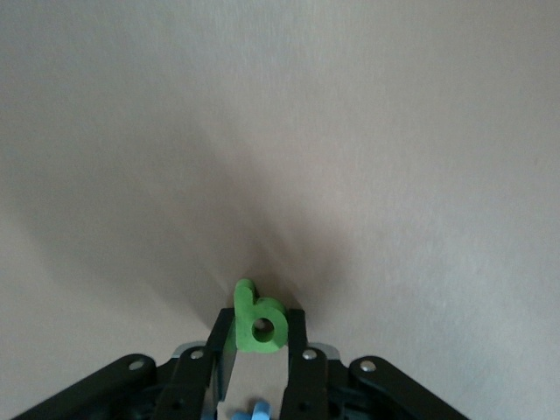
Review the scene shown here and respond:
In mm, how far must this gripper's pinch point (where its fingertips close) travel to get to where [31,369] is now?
118

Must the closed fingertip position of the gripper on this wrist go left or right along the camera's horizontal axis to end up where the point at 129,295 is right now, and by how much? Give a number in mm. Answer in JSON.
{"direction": "left", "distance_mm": 62}

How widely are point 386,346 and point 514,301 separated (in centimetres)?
6.0

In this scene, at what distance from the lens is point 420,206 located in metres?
0.14

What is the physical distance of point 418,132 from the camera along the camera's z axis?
13.8cm

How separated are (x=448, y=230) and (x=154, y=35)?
14.7 cm

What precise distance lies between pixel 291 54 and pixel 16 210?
14.1 centimetres

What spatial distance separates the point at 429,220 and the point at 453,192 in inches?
0.61

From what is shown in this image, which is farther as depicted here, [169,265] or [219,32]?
[169,265]

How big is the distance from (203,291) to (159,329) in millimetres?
30

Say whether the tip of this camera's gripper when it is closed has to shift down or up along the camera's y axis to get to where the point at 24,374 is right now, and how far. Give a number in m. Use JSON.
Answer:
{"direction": "down", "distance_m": 0.019}

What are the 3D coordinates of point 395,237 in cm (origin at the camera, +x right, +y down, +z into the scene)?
(4.9, 1.0, 14.7)

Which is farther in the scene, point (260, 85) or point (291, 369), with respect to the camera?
point (260, 85)

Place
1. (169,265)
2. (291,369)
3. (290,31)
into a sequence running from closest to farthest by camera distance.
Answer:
(291,369)
(290,31)
(169,265)

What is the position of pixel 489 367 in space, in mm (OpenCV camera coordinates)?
(96, 71, 156)

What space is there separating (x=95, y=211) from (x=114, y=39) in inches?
2.88

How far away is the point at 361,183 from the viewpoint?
0.14m

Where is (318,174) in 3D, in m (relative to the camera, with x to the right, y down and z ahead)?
(0.015, -0.017, 0.143)

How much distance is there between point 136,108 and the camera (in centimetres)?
14.2

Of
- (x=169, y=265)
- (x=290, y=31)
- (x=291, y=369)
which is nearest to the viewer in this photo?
(x=291, y=369)

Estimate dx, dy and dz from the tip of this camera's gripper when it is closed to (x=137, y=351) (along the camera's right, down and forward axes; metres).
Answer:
(-0.060, 0.005, 0.000)

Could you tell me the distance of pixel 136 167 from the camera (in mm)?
147

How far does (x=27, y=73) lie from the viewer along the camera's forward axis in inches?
5.57

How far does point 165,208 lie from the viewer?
0.15 metres

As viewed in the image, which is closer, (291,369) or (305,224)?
(291,369)

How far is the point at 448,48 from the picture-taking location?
0.13m

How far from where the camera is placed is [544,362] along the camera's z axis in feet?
0.51
